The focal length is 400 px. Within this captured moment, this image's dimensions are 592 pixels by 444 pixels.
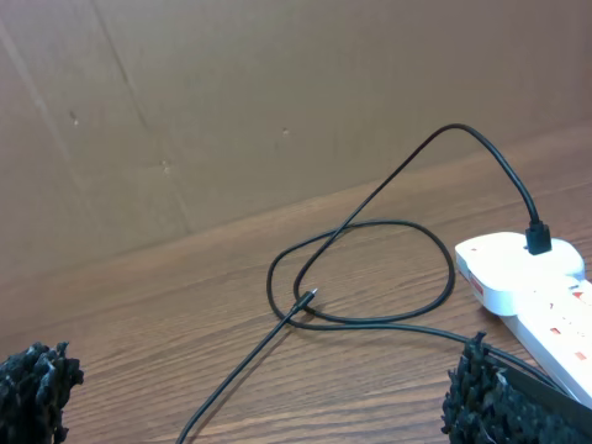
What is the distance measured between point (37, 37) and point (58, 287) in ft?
1.213

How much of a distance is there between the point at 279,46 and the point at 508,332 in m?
0.436

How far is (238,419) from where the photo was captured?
0.306m

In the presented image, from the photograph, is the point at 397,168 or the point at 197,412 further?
the point at 397,168

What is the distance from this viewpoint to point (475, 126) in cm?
61.0

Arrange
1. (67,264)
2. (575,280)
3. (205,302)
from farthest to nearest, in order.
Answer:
(67,264)
(205,302)
(575,280)

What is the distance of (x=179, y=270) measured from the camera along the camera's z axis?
1.787 feet

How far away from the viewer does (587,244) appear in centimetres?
38.3

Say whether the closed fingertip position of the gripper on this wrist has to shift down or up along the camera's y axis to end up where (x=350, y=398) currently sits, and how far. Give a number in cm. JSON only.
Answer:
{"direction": "down", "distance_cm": 9.6}

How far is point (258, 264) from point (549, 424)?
44.5 cm

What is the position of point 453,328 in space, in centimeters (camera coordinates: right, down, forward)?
(12.6, 8.6, 33.4)

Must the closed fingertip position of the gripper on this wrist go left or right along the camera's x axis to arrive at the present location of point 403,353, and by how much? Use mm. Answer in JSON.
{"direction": "right", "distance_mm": 93}

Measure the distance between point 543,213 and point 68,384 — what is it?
47.3cm

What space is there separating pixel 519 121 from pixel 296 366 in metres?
0.503

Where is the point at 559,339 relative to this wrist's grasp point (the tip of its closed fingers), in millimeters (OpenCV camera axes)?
(176, 41, 175)

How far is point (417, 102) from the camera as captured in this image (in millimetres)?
588

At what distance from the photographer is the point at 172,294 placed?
0.496 metres

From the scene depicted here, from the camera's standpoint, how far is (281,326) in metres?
0.387

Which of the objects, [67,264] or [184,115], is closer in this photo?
[184,115]

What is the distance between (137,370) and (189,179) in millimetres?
313

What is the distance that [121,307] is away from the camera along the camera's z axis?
19.62 inches

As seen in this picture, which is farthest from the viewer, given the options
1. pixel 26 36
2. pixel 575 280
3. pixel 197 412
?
pixel 26 36

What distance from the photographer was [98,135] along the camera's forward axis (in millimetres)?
576

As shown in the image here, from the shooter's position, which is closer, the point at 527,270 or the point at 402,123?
the point at 527,270

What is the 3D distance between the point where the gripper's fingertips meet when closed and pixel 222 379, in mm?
280

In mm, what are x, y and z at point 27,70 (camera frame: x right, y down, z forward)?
(-381, -215, 532)

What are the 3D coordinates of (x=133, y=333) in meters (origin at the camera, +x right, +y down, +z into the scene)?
(-0.185, 0.128, 0.442)
